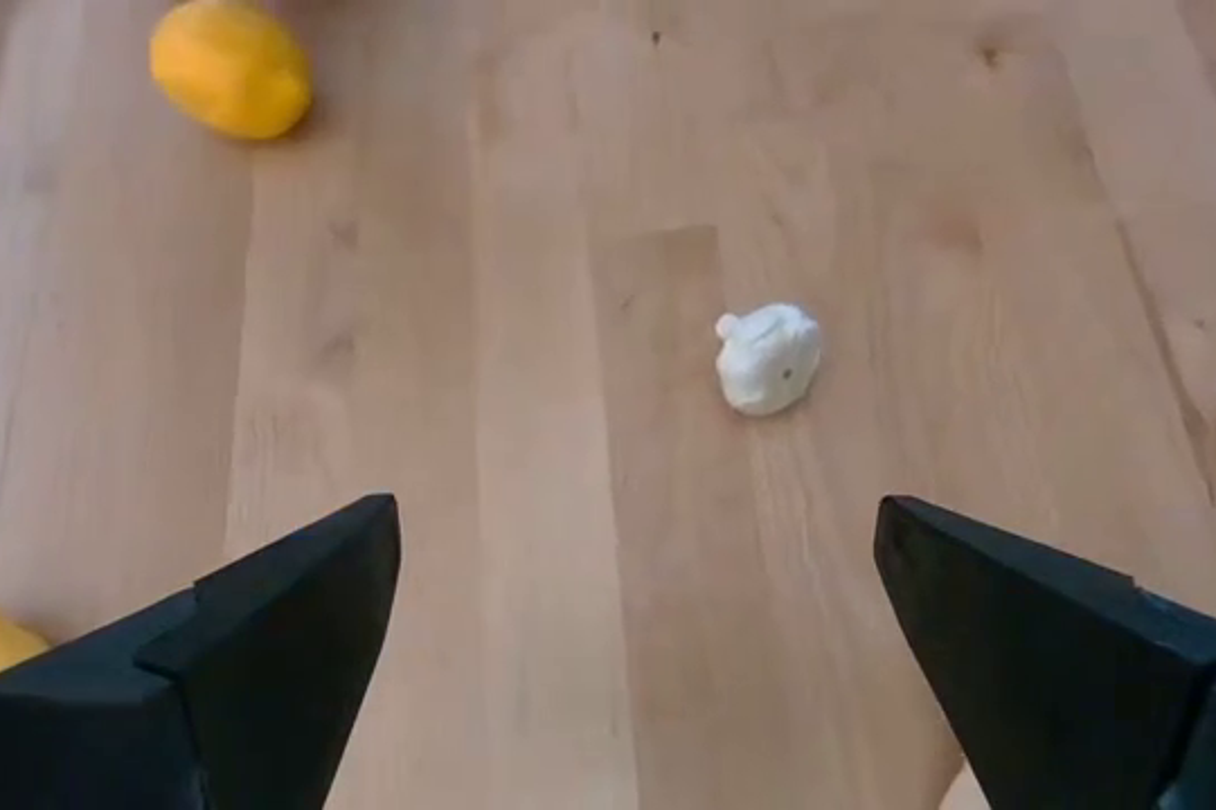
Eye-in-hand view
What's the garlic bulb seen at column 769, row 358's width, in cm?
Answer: 3.4 cm
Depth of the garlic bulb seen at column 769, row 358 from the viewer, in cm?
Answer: 22.6 cm
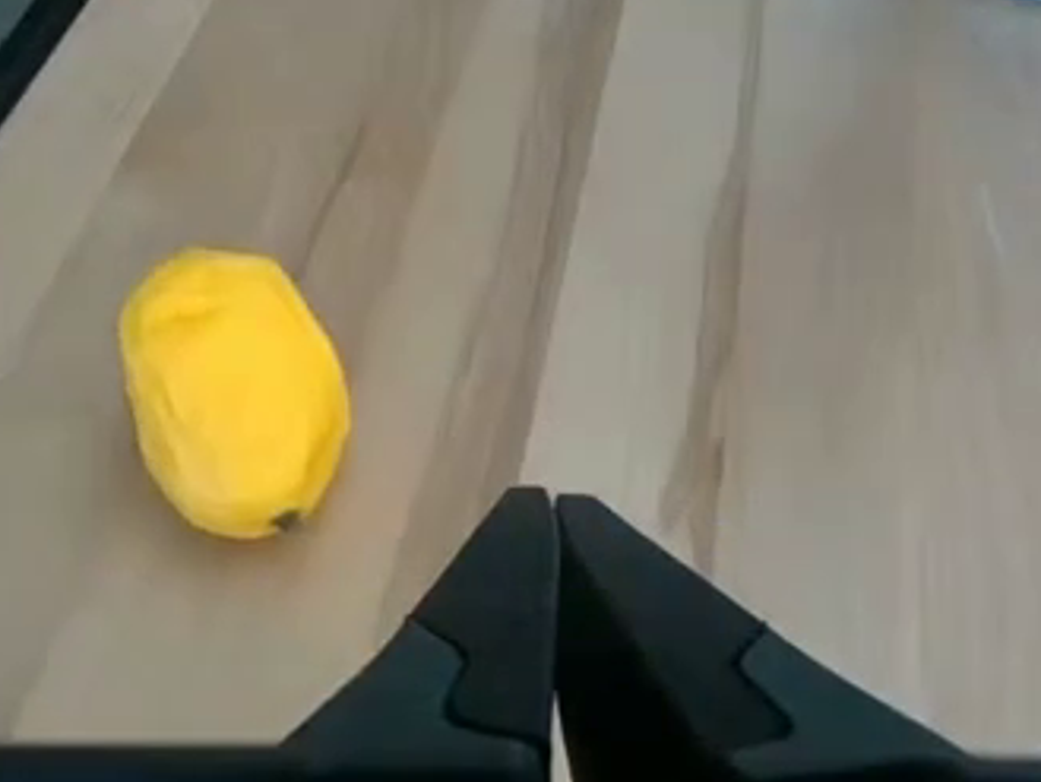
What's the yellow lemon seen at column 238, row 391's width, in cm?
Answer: 4.6 cm
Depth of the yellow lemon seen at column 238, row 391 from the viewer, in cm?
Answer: 21.4 cm
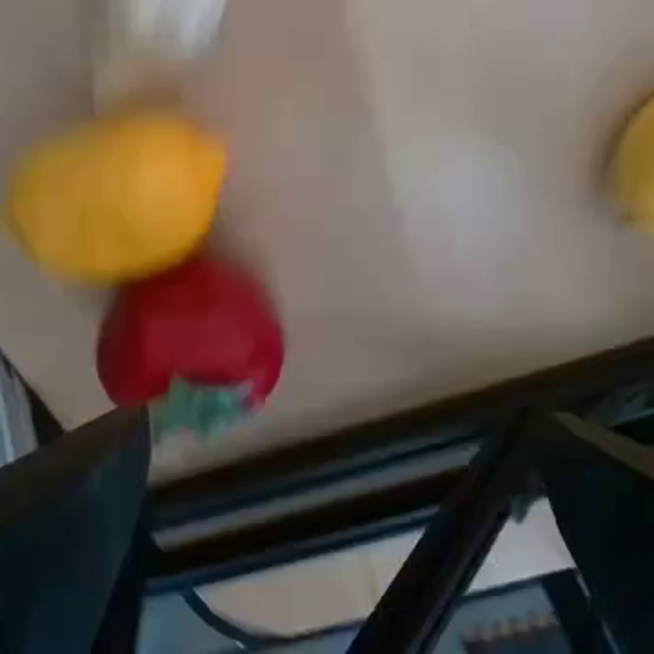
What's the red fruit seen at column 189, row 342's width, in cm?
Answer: 6.8 cm
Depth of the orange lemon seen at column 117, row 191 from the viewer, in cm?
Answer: 17.9 cm
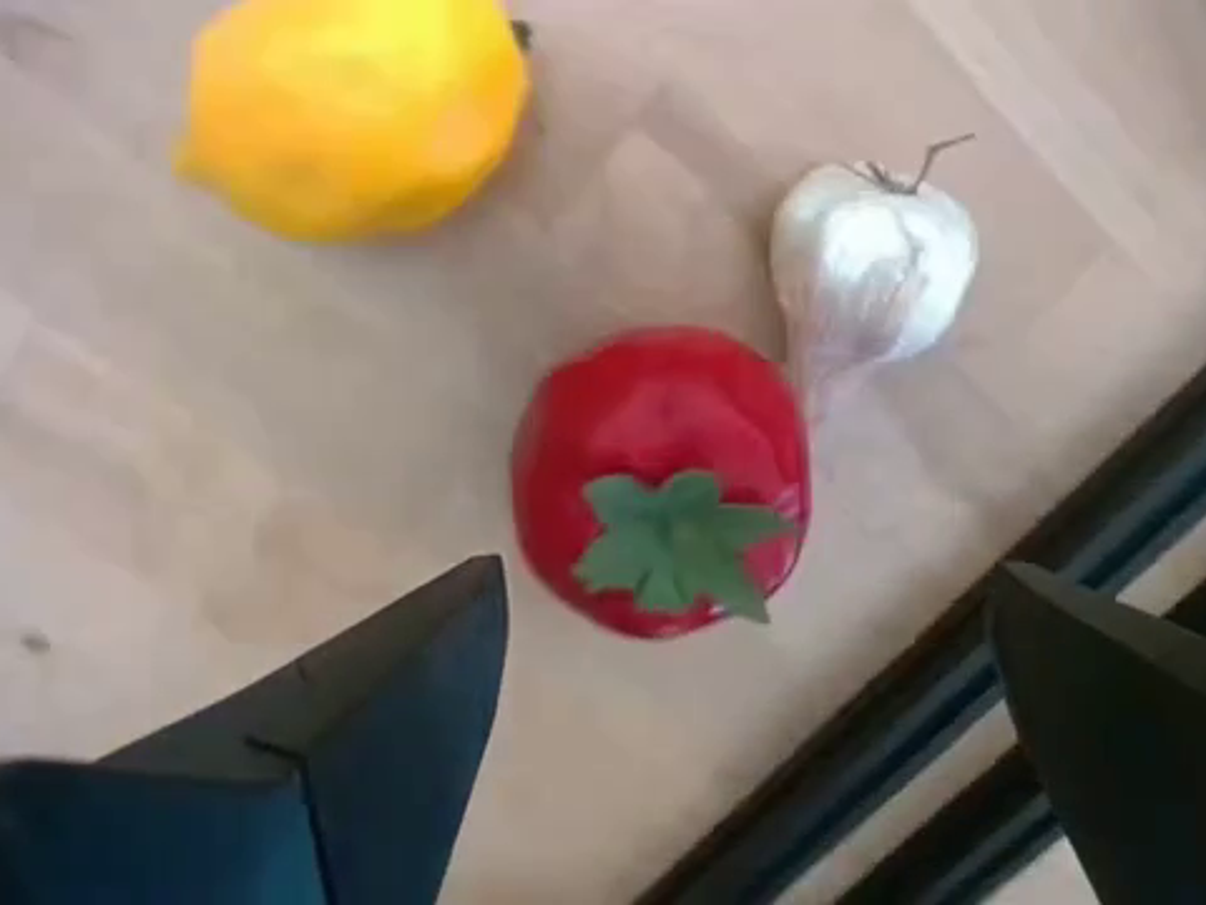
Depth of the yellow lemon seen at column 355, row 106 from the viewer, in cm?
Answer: 14.0 cm
